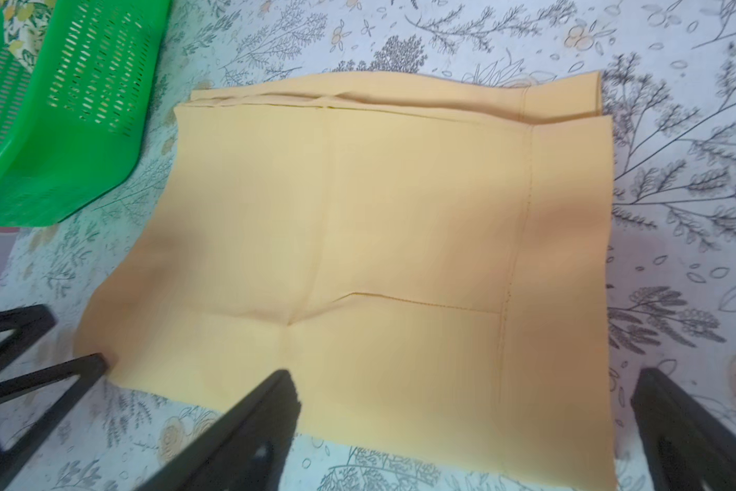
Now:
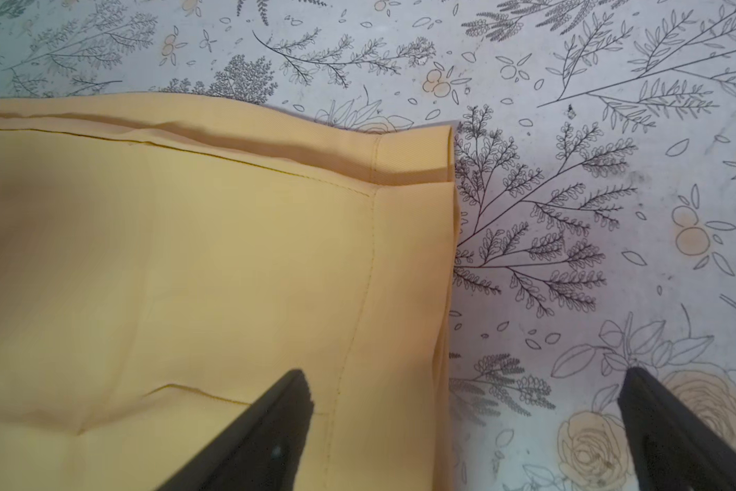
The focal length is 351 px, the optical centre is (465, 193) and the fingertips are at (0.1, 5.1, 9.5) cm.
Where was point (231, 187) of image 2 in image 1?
[398, 136]
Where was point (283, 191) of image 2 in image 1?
[443, 134]
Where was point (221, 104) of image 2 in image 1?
[381, 76]
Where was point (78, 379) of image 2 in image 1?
[280, 289]
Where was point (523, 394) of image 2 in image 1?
[686, 326]
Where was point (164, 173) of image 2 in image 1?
[342, 128]
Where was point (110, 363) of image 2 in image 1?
[303, 279]
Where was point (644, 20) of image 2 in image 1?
out of view
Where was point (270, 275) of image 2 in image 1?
[432, 208]
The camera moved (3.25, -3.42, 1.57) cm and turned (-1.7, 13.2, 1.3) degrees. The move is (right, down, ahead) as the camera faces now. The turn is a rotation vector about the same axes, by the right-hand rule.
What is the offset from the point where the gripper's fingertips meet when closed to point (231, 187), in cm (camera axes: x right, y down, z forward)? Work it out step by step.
Match in image 1: (398, 136)
Lens distortion: small
With the camera's turn undone = (398, 136) rotated by (1.7, -13.2, -1.3) degrees = (306, 123)
Shift in x = 306 - 231 = 75 px
Pixels from centre = 306 - 465 = -159 px
Depth = (focal length * move right - pixels from centre * move ahead) / shift = (351 * 3.25 - (-159) * 1.57) / 75 = (1140.75 - (-249.63)) / 75 = 1390.38 / 75 = 18.5 cm
Right of the camera = (x - centre x) * depth / focal length = (231 - 465) * 18.5 / 351 = -12.3 cm
Down from the camera = (y - centre y) * depth / focal length = (187 - 193) * 18.5 / 351 = -0.3 cm
From the fingertips = (right, down, depth) - fingertips = (-12.3, -0.3, 18.5) - (0.1, 5.1, 9.5) = (-12.4, -5.4, 9.0) cm
Is that point where the fingertips would close? no
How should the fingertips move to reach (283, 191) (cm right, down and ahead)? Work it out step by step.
Match in image 1: (443, 134)
Lens distortion: small
With the camera's turn undone = (443, 134) rotated by (1.7, -13.2, -1.3) degrees = (357, 122)
Shift in x = 357 - 283 = 74 px
Pixels from centre = 357 - 465 = -108 px
Depth = (focal length * move right - pixels from centre * move ahead) / shift = (351 * 3.25 - (-108) * 1.57) / 74 = (1140.75 - (-169.56)) / 74 = 1310.31 / 74 = 17.7 cm
Right of the camera = (x - centre x) * depth / focal length = (283 - 465) * 17.7 / 351 = -9.2 cm
Down from the camera = (y - centre y) * depth / focal length = (191 - 193) * 17.7 / 351 = -0.1 cm
From the fingertips = (right, down, depth) - fingertips = (-9.2, -0.1, 17.7) - (0.1, 5.1, 9.5) = (-9.3, -5.2, 8.2) cm
Is that point where the fingertips would close? no
